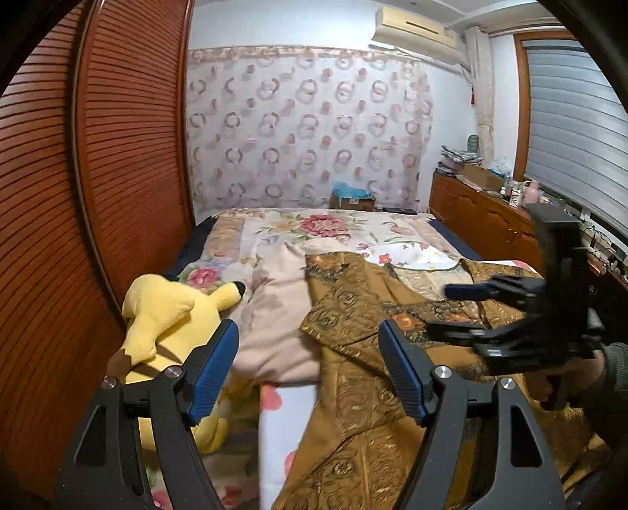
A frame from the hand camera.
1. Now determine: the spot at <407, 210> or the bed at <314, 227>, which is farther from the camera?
The spot at <407, 210>.
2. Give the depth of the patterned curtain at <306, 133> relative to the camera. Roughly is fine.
~176 centimetres.
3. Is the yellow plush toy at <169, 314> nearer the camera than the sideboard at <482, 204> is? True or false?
True.
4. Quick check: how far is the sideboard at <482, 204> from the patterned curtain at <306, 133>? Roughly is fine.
~148 centimetres.
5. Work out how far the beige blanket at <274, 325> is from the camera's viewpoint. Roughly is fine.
~26 centimetres.
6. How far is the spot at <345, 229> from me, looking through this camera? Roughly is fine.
~122 centimetres.
